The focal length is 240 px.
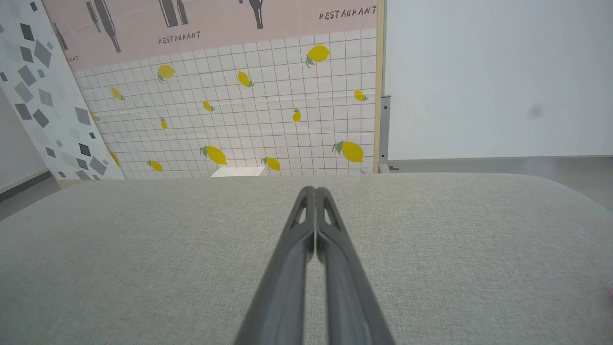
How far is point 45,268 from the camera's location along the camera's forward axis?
28.2cm

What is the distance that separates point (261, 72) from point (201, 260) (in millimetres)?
722

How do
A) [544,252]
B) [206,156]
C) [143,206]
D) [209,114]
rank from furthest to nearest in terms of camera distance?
[206,156], [209,114], [143,206], [544,252]

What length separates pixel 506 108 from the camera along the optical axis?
0.914 m

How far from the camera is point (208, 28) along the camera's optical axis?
0.794m

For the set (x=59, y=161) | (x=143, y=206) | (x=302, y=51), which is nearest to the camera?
(x=143, y=206)

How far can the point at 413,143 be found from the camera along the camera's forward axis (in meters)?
1.042

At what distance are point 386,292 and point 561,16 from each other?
45.30 inches

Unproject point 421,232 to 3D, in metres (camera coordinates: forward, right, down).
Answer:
(0.278, 0.133, 0.072)

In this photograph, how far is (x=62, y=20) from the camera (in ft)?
2.787

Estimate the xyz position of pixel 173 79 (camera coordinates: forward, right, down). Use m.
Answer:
(0.895, -0.514, -0.352)

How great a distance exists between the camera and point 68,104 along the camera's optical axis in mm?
1025

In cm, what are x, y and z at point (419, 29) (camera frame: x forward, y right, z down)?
(84.5, 40.3, -51.2)

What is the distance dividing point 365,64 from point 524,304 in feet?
2.406

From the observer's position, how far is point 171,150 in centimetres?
105.5

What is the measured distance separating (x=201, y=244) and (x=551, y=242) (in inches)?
15.78

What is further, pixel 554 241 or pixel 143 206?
pixel 143 206

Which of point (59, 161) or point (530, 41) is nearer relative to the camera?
point (530, 41)

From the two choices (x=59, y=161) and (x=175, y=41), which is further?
(x=59, y=161)

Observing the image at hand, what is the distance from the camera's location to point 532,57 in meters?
0.823

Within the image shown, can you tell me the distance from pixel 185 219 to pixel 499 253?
0.393 meters

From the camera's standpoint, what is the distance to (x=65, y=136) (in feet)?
3.673

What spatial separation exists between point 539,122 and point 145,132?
1.640 meters
